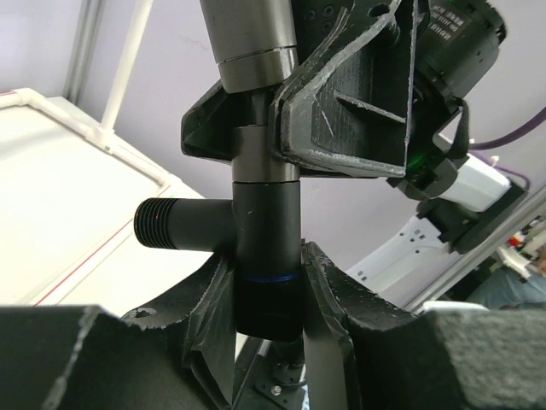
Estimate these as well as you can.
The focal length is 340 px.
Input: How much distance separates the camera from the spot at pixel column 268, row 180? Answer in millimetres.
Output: 109 mm
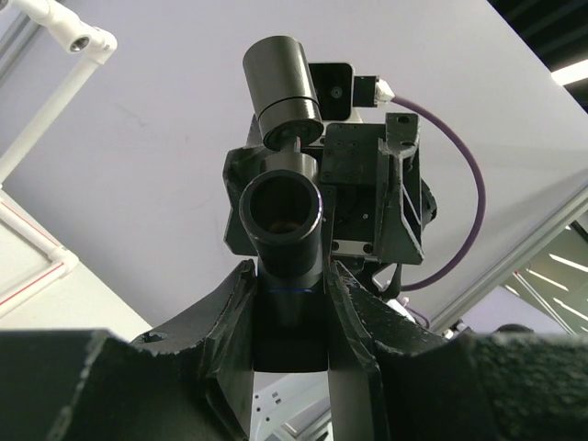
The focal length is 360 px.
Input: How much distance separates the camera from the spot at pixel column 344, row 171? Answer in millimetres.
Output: 229 mm
